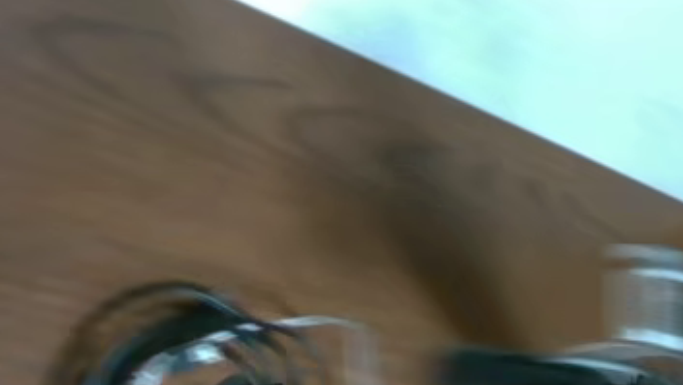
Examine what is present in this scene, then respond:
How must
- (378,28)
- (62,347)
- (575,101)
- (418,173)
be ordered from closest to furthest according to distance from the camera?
(62,347) < (378,28) < (418,173) < (575,101)

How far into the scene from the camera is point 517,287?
0.70m

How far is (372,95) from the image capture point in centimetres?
66.3

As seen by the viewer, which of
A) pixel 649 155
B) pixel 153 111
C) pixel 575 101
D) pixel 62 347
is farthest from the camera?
pixel 649 155

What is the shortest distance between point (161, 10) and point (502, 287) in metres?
0.44

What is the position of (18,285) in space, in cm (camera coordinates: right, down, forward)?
(-20.7, 6.0, 44.7)

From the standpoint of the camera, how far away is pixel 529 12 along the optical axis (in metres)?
0.58

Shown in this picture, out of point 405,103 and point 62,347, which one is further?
point 405,103

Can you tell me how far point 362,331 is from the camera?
1.879 ft

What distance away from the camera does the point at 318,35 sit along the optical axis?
2.116ft

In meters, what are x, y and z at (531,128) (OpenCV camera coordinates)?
(0.245, -0.083, 0.787)

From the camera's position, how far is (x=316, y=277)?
56.5cm

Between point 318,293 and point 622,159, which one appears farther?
point 622,159

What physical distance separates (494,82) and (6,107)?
18.18 inches

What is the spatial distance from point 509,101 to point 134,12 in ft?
1.36

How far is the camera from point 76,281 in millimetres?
466

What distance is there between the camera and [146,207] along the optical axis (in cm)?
50.5

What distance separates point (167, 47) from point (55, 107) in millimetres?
106

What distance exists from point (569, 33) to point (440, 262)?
0.878 feet

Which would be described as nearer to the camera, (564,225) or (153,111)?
(153,111)

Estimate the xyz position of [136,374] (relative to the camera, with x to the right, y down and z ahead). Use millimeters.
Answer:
(-140, 127, 467)

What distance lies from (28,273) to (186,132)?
0.16 m

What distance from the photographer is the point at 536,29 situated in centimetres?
60.3
